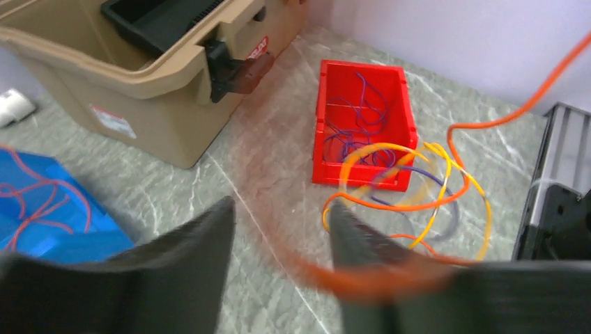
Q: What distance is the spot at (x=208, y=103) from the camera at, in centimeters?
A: Estimated at 36.8 centimeters.
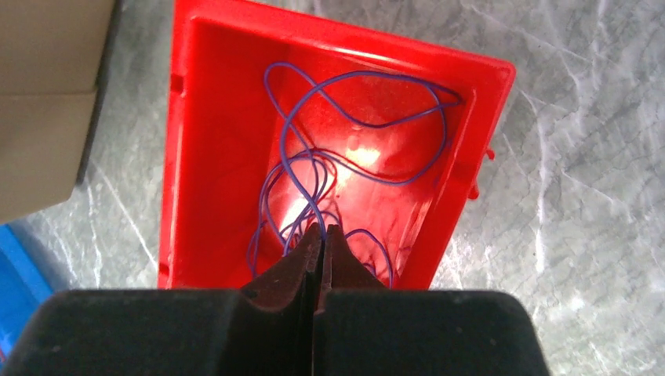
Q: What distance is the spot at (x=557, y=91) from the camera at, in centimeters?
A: Estimated at 16.0 centimeters.
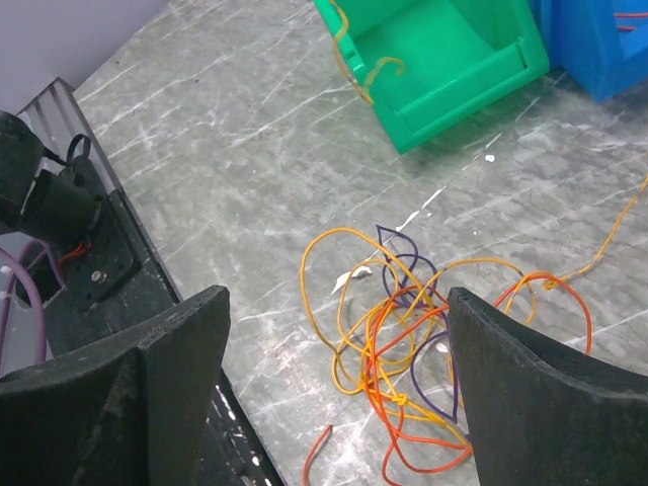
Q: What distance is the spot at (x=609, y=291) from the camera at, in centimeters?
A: Estimated at 24.8 centimeters.
